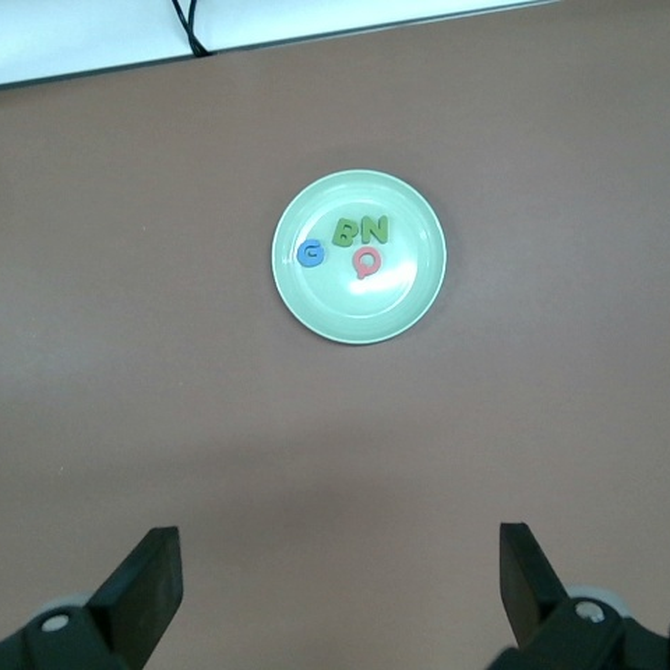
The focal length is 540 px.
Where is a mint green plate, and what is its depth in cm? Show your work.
Pixel: (359, 237)
Opposite edges: (359, 170), (359, 344)
Span in pixels = 344 − 170 = 174 px
Real span ≈ 20.0 cm
Depth = focal length × real span / span in pixels = 540 × 20.0 / 174 = 62.1 cm
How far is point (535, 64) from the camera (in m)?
0.642
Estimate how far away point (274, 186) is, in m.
0.643
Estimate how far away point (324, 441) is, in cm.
63.5
